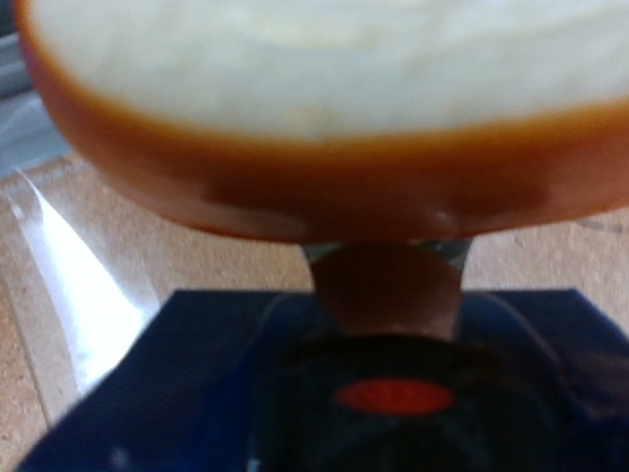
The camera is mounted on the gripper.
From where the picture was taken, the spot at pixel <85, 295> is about eleven inches away.
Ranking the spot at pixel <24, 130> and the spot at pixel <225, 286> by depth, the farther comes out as the spot at pixel <225, 286>.
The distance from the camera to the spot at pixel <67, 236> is eleven inches.
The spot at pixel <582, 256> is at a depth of eleven inches.
